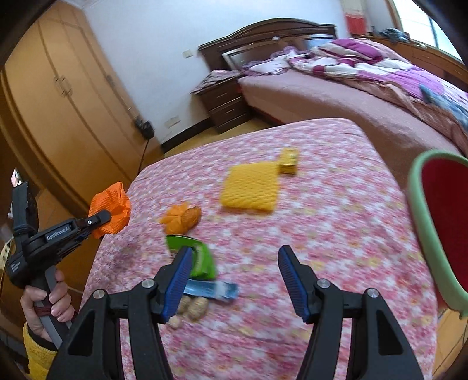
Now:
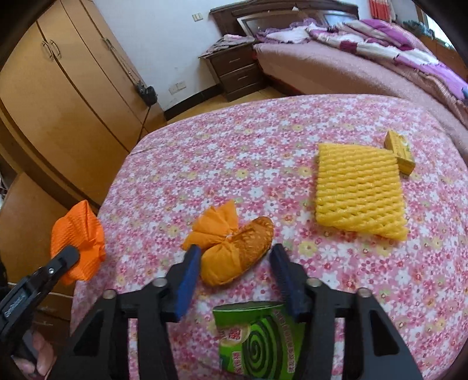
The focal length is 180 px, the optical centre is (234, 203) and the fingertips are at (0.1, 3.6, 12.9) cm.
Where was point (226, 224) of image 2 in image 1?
[180, 211]
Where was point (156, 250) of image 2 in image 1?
[149, 230]
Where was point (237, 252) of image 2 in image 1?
[180, 218]
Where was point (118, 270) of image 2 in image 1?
[126, 246]
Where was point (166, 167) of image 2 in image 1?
[158, 188]
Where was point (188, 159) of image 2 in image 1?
[170, 182]
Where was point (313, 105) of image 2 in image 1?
[246, 140]
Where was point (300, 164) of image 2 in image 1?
[225, 179]
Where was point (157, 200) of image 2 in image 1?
[151, 206]
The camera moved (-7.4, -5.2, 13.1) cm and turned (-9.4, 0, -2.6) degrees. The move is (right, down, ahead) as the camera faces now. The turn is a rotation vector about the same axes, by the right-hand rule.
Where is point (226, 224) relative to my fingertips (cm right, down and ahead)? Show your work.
In image 1: (180, 211)
Lens distortion: small
Corrected for the turn = (180, 211) rotated by (9.4, 0, 2.6) degrees = (180, 179)
Disparity in x = 180 - 226 = -46 px
Pixels from centre = 180 - 234 = -54 px
Depth = (focal length * move right - pixels from centre * move ahead) / disparity = (180 * (-7.4) - (-54) * 13.1) / (-46) = (-1332 - (-707.4)) / (-46) = -624.6 / (-46) = 13.6 cm
Right of the camera = (x - centre x) * depth / focal length = (226 - 234) * 13.6 / 180 = -0.6 cm
Down from the camera = (y - centre y) * depth / focal length = (224 - 203) * 13.6 / 180 = 1.6 cm
From the fingertips = (right, down, depth) - fingertips = (-0.6, 1.6, 13.6) - (0.1, 3.6, 12.9) = (-0.7, -2.0, 0.7) cm
Between the fingers? maybe
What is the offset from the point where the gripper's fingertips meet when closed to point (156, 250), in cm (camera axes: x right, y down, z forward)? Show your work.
In image 1: (149, 230)
Lens distortion: small
Corrected for the turn = (149, 230) rotated by (9.4, 0, 2.6) degrees = (149, 196)
Disparity in y = 196 - 250 = -54 px
Pixels from centre = 196 - 203 = -7 px
Depth = (focal length * move down - pixels from centre * move ahead) / disparity = (180 * (-5.2) - (-7) * 13.1) / (-54) = (-936 - (-91.7)) / (-54) = -844.3 / (-54) = 15.6 cm
Right of the camera ≈ -7.4 cm
Down from the camera ≈ 4.5 cm
From the fingertips = (right, down, depth) - fingertips = (-7.4, 4.5, 15.6) - (0.1, 3.6, 12.9) = (-7.5, 0.9, 2.7) cm
Between the fingers? no
